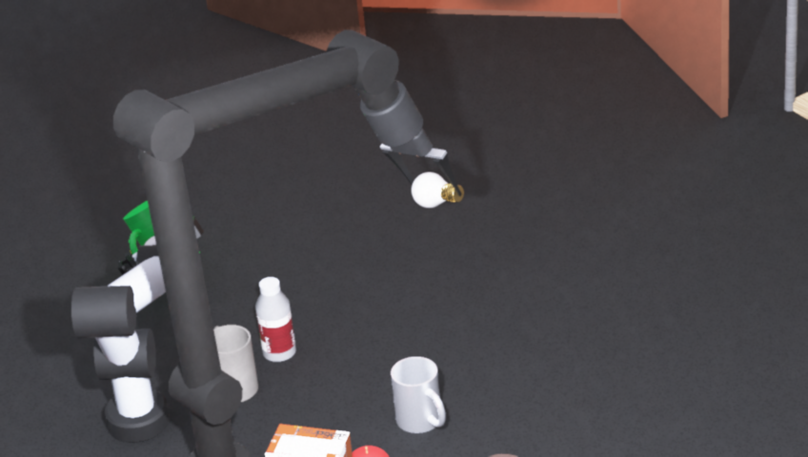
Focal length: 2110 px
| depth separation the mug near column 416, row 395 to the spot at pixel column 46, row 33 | 1.11m. |
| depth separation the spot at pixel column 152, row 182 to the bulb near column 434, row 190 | 0.42m. |
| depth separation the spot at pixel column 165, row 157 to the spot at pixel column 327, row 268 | 0.77m. |
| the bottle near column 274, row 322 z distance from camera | 3.19m. |
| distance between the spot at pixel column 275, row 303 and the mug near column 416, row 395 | 0.29m. |
